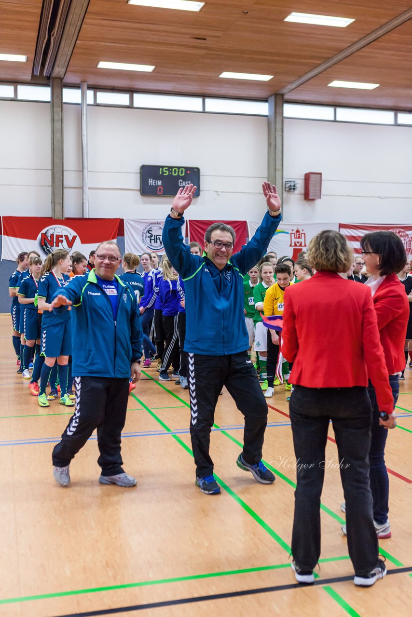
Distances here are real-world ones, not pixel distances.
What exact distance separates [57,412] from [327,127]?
1247 centimetres

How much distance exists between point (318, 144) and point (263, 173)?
1752mm

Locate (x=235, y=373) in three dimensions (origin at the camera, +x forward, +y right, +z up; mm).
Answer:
(3781, 190, -422)

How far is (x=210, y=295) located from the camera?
3.71 metres

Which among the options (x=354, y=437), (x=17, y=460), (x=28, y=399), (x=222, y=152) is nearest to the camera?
(x=354, y=437)

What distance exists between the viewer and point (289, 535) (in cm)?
314

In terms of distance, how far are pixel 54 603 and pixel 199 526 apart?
99 centimetres

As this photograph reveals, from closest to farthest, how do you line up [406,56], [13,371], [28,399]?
1. [28,399]
2. [13,371]
3. [406,56]

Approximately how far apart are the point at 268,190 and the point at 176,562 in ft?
7.62

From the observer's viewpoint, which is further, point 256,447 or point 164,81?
point 164,81

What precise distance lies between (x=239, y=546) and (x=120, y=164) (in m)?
12.7

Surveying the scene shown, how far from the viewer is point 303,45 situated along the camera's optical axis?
11.4m

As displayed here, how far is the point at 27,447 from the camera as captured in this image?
15.6 feet

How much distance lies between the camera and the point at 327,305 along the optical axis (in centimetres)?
253

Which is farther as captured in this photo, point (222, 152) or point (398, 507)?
point (222, 152)

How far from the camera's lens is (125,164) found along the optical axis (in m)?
14.6

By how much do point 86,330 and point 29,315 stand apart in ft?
12.1

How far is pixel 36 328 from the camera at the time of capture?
7.18 metres

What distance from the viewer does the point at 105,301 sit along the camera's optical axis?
3.78 m

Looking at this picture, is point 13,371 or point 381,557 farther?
point 13,371

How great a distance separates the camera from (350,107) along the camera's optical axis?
1591 cm

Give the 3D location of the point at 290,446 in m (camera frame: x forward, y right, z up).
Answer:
(4.77, 0.69, -1.14)

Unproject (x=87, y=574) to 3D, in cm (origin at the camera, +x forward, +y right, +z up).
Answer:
(273, -56, -125)
